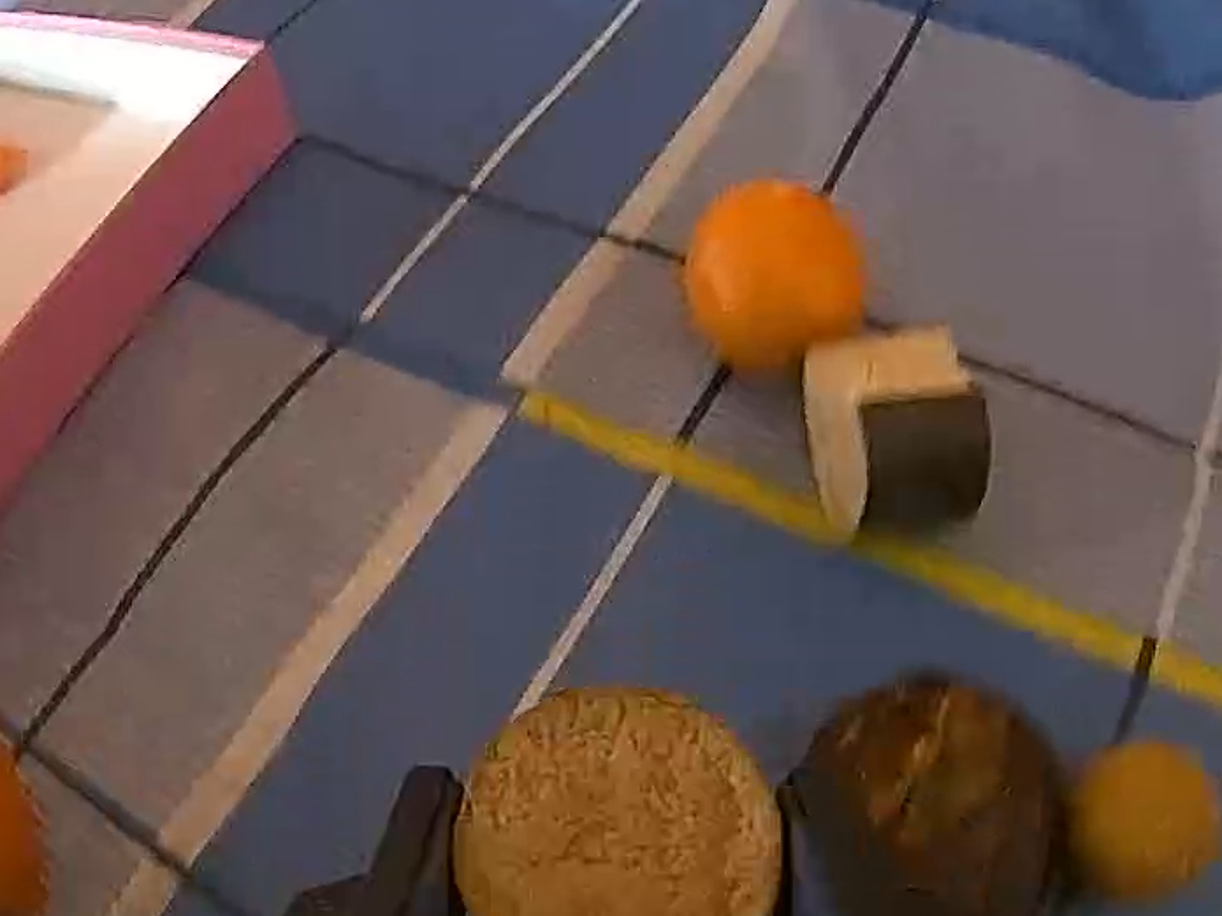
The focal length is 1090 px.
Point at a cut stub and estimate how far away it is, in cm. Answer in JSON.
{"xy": [899, 428], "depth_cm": 16.5}
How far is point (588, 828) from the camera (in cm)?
10.4
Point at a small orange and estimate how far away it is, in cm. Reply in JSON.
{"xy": [772, 276], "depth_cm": 18.9}
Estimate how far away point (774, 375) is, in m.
0.206
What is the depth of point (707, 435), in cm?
20.1
